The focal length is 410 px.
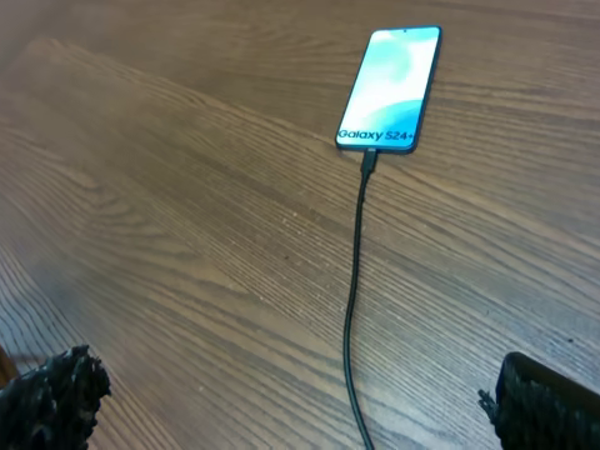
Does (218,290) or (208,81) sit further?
(208,81)

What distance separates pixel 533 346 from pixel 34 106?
71.7cm

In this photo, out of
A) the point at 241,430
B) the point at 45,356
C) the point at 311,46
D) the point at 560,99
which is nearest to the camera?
the point at 241,430

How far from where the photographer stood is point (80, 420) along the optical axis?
8.7cm

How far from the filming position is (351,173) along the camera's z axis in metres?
0.368

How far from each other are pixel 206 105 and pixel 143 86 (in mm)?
130

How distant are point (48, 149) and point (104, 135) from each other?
9.7 cm

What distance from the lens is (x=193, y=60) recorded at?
538mm

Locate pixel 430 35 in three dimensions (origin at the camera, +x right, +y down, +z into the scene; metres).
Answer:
(0.132, -0.191, 0.405)

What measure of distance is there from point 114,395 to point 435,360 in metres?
0.261

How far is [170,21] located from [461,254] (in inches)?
21.66

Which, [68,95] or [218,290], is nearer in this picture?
[218,290]

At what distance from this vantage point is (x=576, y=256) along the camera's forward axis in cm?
27.4

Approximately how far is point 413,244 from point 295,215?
0.107 meters

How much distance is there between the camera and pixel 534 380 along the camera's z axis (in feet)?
0.268

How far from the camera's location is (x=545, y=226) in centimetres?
29.0

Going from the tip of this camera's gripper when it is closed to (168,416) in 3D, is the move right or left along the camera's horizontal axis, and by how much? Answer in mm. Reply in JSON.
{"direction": "left", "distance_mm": 103}

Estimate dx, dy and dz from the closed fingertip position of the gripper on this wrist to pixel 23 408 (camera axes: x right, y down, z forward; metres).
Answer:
(-0.048, -0.003, -0.026)

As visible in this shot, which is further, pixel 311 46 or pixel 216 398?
pixel 311 46

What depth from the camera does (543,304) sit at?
0.878ft

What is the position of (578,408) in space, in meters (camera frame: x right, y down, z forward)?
(0.048, 0.032, 0.069)

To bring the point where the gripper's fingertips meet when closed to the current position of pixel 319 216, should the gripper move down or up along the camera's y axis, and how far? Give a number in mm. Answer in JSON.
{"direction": "up", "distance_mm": 42}

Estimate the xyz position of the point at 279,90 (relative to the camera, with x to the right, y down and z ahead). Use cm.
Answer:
(-2.3, -15.1, 45.4)

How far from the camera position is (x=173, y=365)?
0.334 m

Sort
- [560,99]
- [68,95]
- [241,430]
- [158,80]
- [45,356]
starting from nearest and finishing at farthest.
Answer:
[241,430], [560,99], [45,356], [158,80], [68,95]

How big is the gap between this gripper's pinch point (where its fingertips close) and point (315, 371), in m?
0.213

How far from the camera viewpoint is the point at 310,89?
1.437ft
